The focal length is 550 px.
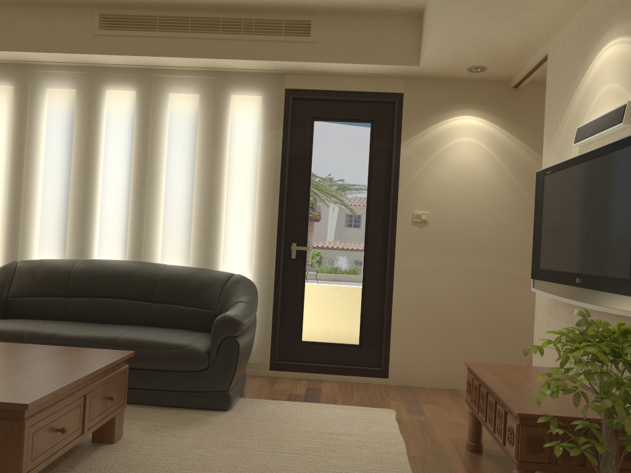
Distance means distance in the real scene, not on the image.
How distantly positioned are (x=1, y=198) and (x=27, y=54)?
1255 mm

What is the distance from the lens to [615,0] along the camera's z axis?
2751mm

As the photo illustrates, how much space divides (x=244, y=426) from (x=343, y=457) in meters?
0.72

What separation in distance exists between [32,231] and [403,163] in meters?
3.28

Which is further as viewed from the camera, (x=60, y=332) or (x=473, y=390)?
(x=60, y=332)

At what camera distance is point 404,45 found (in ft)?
14.2

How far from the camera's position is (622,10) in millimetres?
2676

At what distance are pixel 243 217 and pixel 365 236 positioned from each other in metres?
1.05

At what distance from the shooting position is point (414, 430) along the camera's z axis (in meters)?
3.46

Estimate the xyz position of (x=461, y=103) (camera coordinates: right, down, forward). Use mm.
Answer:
(1233, -1124, 4602)

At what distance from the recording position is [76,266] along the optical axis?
4397 millimetres

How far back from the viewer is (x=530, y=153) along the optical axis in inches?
180

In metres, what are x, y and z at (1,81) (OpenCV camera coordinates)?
(-2.77, -1.37, 4.82)

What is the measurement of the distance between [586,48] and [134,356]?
3342 millimetres

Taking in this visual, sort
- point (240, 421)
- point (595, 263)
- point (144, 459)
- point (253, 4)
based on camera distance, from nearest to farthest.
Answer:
point (595, 263), point (144, 459), point (240, 421), point (253, 4)

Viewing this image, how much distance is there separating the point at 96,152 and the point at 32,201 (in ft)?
2.32

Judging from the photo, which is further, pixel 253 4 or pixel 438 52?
pixel 253 4

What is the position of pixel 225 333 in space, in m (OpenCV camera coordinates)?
(-0.60, 0.64, 3.63)

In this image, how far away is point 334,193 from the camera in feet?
15.4

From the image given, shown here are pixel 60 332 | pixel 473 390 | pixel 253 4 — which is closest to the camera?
pixel 473 390

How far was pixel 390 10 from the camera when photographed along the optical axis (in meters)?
4.26

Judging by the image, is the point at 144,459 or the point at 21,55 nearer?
the point at 144,459

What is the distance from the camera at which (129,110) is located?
4.74 m
